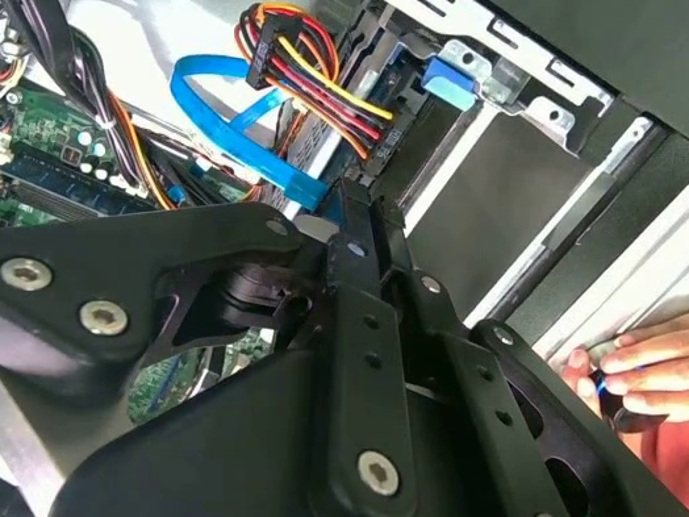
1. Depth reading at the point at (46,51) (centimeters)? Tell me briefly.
The z-distance from the camera to the point at (46,51) is 19.3 cm.
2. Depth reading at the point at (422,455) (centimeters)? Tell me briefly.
The z-distance from the camera to the point at (422,455) is 8.2 cm.
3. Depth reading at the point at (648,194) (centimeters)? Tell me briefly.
The z-distance from the camera to the point at (648,194) is 17.2 cm.
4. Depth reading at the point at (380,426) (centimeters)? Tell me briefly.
The z-distance from the camera to the point at (380,426) is 7.2 cm.
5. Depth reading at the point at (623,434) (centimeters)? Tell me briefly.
The z-distance from the camera to the point at (623,434) is 44.5 cm.
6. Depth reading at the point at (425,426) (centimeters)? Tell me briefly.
The z-distance from the camera to the point at (425,426) is 8.8 cm.
